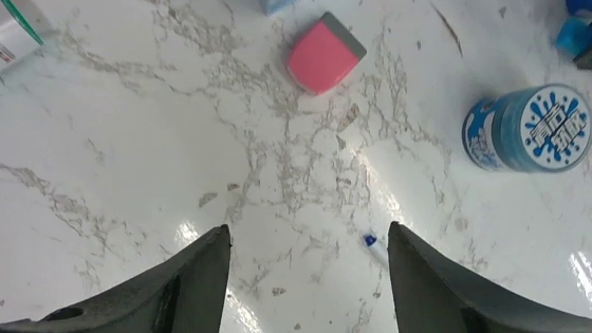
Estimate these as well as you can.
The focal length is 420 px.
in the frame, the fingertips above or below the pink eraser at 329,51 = below
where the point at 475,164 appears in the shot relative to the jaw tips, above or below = above
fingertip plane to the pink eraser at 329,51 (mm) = 188
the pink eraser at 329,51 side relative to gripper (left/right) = right
